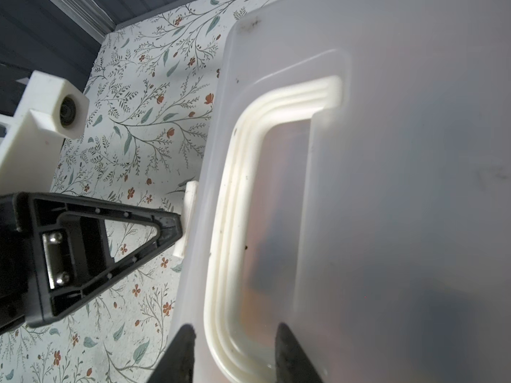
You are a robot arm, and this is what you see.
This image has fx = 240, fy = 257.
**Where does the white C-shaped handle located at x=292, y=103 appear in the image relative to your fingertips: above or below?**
Above.

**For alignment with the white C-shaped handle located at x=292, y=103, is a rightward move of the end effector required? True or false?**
True.

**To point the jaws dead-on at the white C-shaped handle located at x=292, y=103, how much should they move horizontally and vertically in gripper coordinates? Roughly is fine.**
3 centimeters to the right, 7 centimeters up.

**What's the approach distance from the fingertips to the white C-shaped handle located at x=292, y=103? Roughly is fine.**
6 centimeters.

